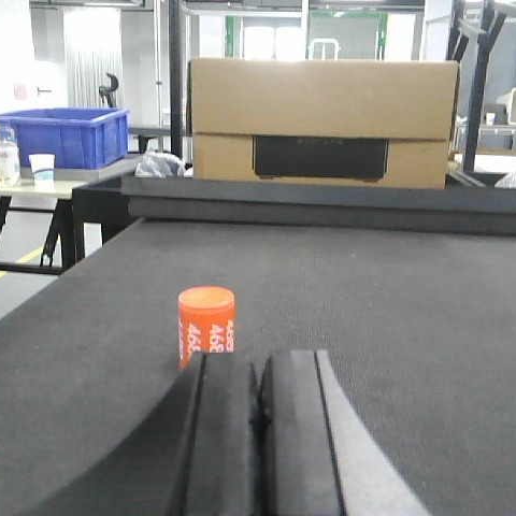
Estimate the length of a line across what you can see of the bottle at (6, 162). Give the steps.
Physical span: about 16.2 cm
Opposite edges: (4, 126), (8, 185)
Span in the image = sqrt((8 - 4)^2 + (185 - 126)^2) = 59 px
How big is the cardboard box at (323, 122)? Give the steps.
Physical span: about 47.0 cm
Opposite edges: (191, 119), (451, 125)
Span in the image = sqrt((451 - 191)^2 + (125 - 119)^2) = 260 px
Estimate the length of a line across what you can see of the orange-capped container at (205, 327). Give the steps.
Physical span: about 4.3 cm
Opposite edges: (180, 327), (233, 327)
Span in the image = 233 - 180 = 53 px
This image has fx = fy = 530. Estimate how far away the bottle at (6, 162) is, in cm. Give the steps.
Depth = focal length * physical span / span in the image = 530 * 16.2 / 59 = 145.5 cm
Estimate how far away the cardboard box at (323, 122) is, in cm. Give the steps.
Depth = focal length * physical span / span in the image = 530 * 47.0 / 260 = 95.8 cm
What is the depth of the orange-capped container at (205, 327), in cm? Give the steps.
Depth = focal length * physical span / span in the image = 530 * 4.3 / 53 = 43.0 cm
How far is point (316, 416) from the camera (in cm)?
8.7
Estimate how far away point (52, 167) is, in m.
1.539
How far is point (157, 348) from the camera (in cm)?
51.5
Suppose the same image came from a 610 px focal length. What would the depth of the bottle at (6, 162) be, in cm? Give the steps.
Depth = focal length * physical span / span in the image = 610 * 16.2 / 59 = 167.5 cm
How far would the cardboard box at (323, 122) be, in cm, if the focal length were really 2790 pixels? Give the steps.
Depth = focal length * physical span / span in the image = 2790 * 47.0 / 260 = 504.3 cm
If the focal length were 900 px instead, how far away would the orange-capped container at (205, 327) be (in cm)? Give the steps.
Depth = focal length * physical span / span in the image = 900 * 4.3 / 53 = 73.0 cm
